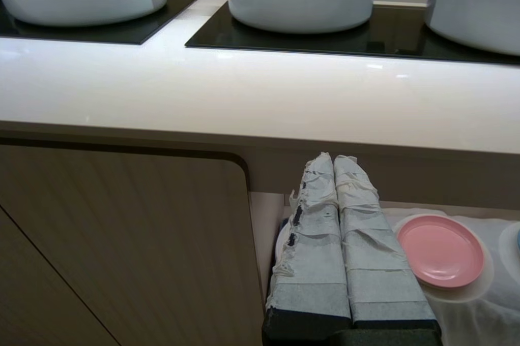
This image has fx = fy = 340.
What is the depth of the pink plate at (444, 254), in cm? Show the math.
True size ≈ 19.3 cm
Edges: (427, 215), (458, 286)
Apparent size = √((458 − 427)² + (286 − 215)²) = 77 px
Depth = focal length × true size / apparent size = 340 × 19.3 / 77 = 85.2 cm
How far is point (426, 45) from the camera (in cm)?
65.6
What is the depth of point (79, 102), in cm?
46.5
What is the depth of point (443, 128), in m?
0.442
